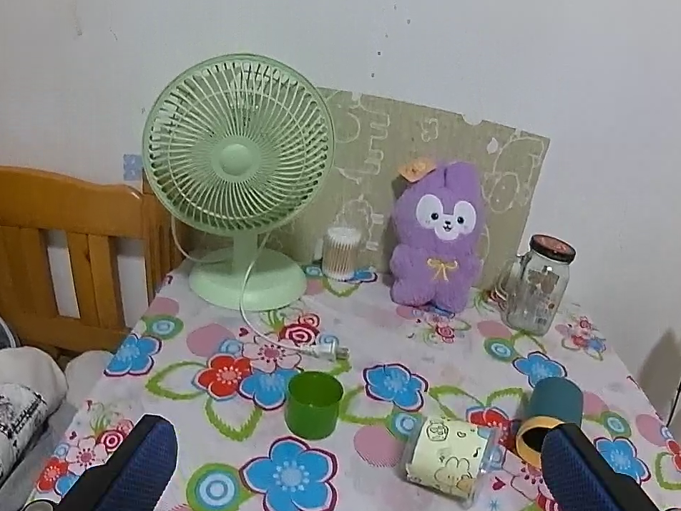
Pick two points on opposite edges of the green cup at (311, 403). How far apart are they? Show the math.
Physical size ≈ 6.6 cm
Endpoints: (303, 438), (319, 372)
Apparent size = sqrt((319 - 303)^2 + (438 - 372)^2) = 68 px
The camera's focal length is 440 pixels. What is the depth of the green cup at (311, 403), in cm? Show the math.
Distance from the camera = focal length * physical size / apparent size = 440 * 6.6 / 68 = 42.7 cm
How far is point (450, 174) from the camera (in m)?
0.65
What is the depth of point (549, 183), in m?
0.68
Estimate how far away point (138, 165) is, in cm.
64.4
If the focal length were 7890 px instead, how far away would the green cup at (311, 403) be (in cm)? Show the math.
Distance from the camera = focal length * physical size / apparent size = 7890 * 6.6 / 68 = 765.8 cm
